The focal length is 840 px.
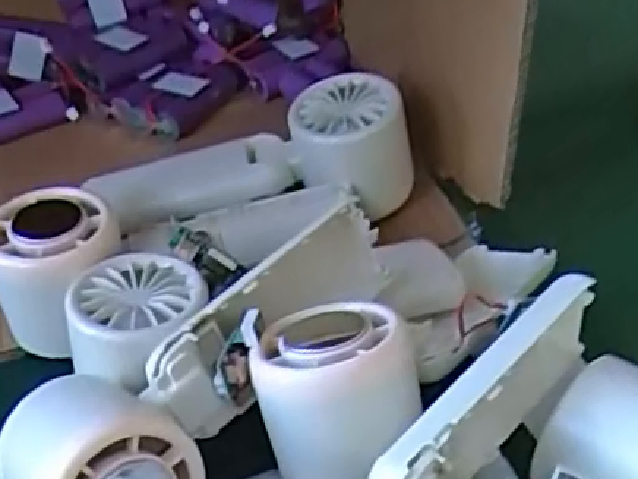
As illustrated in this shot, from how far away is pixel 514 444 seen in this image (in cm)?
29.7

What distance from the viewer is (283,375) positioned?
0.906ft

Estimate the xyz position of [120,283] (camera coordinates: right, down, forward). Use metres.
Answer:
(-0.077, 0.017, 0.323)

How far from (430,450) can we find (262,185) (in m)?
0.191

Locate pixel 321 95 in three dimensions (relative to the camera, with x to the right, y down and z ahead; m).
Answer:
(0.001, -0.071, 0.423)

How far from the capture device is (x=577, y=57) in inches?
48.98

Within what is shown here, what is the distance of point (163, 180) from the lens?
422 millimetres

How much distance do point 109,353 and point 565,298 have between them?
0.524 feet

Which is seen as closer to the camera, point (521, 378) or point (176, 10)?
point (521, 378)

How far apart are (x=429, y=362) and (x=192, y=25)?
0.305 meters

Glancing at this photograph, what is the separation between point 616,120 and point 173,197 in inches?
43.88

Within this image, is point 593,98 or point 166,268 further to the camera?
point 593,98

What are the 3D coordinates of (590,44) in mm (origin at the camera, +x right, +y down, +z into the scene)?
(378, -271, 1221)

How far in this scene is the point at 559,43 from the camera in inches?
47.40

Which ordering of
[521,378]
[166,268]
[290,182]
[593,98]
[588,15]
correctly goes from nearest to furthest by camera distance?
[521,378]
[166,268]
[290,182]
[588,15]
[593,98]

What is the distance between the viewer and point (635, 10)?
47.04 inches

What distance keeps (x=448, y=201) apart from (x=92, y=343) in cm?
20.4

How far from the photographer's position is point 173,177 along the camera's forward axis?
42.4 centimetres

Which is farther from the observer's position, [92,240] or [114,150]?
[114,150]

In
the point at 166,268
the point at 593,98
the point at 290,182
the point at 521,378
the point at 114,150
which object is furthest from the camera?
the point at 593,98

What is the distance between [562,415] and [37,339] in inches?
8.51

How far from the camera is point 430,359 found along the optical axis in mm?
320

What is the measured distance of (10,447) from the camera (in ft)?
0.933
